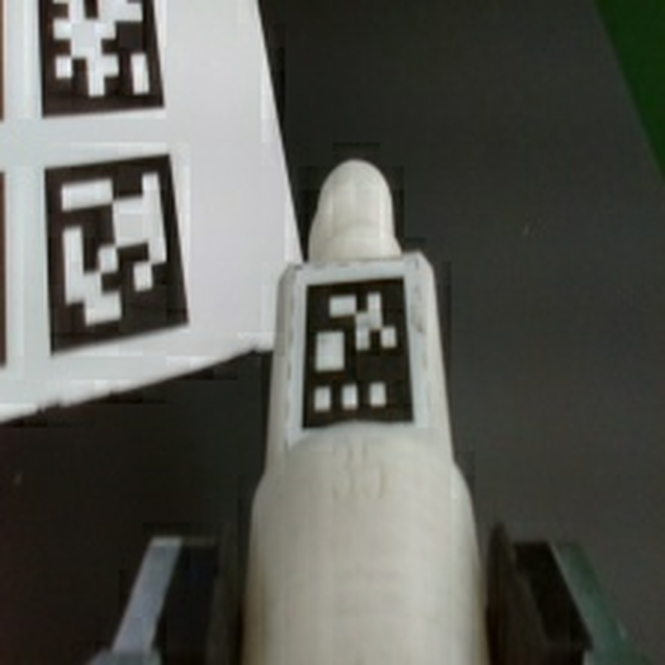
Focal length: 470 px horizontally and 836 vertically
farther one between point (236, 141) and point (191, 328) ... point (236, 141)
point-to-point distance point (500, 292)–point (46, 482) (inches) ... 7.8
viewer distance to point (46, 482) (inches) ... 6.2
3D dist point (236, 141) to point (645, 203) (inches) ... 9.6
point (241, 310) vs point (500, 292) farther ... point (500, 292)
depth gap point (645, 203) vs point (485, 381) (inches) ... 2.7
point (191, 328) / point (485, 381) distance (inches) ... 5.2
